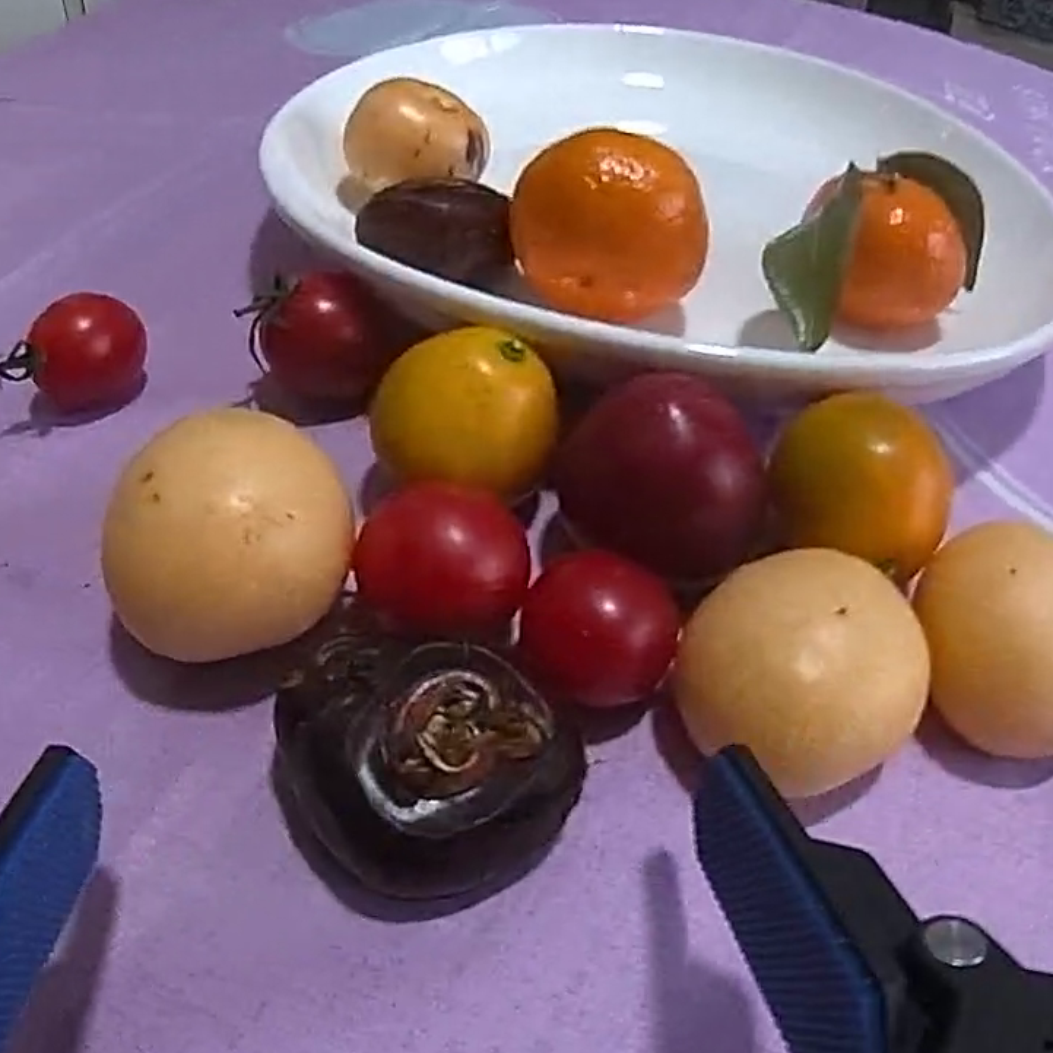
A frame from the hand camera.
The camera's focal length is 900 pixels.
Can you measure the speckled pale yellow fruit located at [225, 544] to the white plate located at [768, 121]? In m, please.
0.291 metres
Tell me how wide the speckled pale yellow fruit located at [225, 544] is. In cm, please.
4.4 centimetres
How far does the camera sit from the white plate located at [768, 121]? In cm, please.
30.8 centimetres
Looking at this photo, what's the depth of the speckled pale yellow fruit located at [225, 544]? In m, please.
0.142 metres
